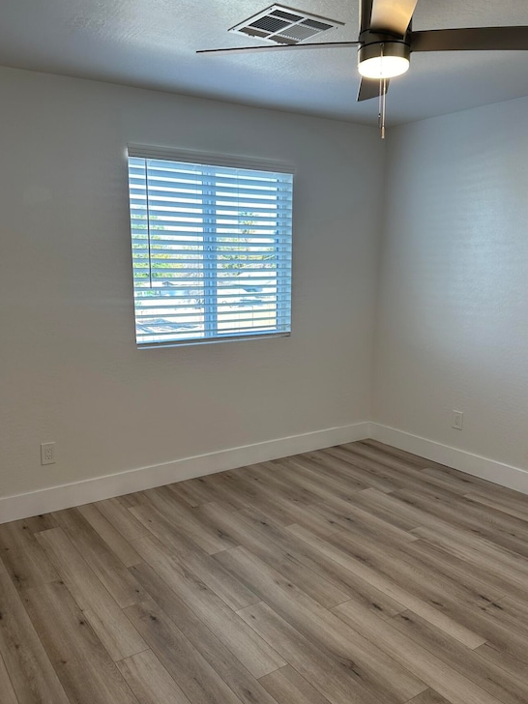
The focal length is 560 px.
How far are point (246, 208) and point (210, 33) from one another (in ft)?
4.79

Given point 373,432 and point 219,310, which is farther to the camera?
point 373,432

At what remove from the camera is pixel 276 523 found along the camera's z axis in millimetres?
3205

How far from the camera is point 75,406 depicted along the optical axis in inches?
131

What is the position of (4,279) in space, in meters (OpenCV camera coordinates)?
(-1.39, -0.39, 3.01)

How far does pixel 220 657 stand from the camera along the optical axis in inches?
83.4

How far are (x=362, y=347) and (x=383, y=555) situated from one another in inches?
81.8

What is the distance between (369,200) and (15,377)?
2.92 m

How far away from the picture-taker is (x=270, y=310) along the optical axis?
4.10 meters

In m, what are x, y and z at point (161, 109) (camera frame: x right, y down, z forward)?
(-0.62, -1.46, 3.41)

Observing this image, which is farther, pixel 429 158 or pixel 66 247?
pixel 429 158

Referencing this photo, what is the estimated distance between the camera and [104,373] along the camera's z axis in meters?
3.40

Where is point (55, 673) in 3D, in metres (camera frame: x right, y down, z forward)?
(-0.76, 1.17, 2.01)

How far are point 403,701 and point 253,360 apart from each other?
247cm

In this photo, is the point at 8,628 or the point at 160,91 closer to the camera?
the point at 8,628

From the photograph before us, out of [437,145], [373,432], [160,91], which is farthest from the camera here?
[373,432]

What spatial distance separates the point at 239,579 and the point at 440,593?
3.03ft

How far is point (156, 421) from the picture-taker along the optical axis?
12.0 feet

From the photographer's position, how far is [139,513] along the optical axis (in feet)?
10.8

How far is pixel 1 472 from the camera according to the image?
312 centimetres

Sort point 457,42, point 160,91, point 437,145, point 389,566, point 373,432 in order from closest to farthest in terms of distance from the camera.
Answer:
point 457,42 < point 389,566 < point 160,91 < point 437,145 < point 373,432

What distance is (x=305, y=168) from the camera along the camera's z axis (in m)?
4.10

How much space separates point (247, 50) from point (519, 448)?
9.68 feet
